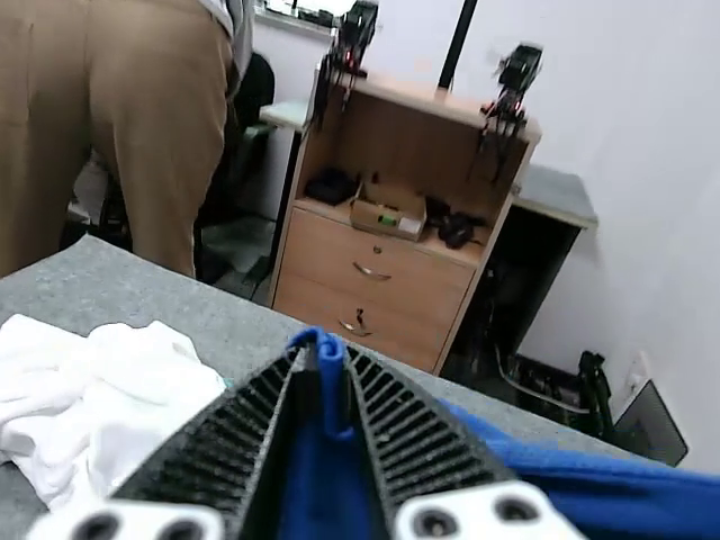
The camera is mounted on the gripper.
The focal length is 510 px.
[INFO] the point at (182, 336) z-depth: 0.6 m
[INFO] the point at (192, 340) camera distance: 0.6 m
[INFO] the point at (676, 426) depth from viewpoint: 1.2 m
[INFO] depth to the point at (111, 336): 0.6 m
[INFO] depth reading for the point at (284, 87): 1.8 m
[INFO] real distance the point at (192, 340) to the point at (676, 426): 1.2 m
